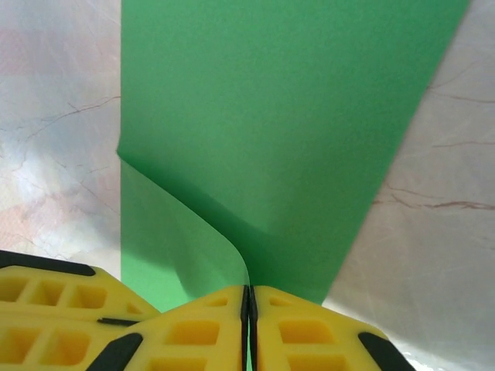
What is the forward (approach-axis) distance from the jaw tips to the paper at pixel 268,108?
Around 1.8 centimeters forward.
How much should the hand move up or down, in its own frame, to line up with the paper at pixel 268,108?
Move the gripper 5.4 centimeters up.
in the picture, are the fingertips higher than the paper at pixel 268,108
No.
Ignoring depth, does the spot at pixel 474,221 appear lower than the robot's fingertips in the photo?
No.
